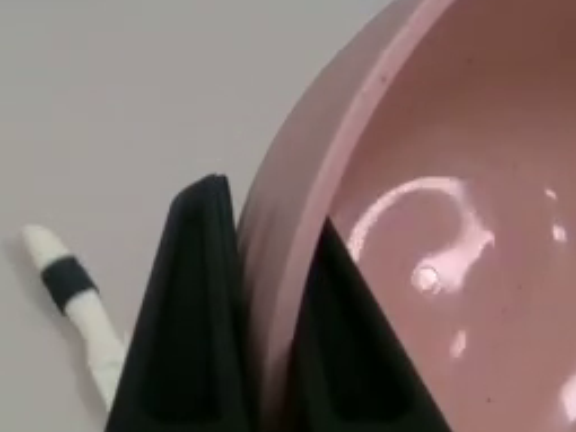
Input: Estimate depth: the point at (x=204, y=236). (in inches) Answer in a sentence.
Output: From the viewpoint of this photo, the point at (x=204, y=236) is 4.0 inches away.
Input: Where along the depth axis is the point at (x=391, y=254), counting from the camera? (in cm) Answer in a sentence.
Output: Along the camera's viewing axis, the point at (x=391, y=254) is 16.4 centimeters out.
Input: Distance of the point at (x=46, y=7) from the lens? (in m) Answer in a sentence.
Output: In this image, the depth of the point at (x=46, y=7) is roughly 0.559 meters.
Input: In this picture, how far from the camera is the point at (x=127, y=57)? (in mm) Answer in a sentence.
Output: The z-distance from the camera to the point at (x=127, y=57) is 545 millimeters.
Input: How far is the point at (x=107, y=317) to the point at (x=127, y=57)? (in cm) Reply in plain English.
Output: Straight-line distance, the point at (x=107, y=317) to the point at (x=127, y=57): 23.9 centimeters.
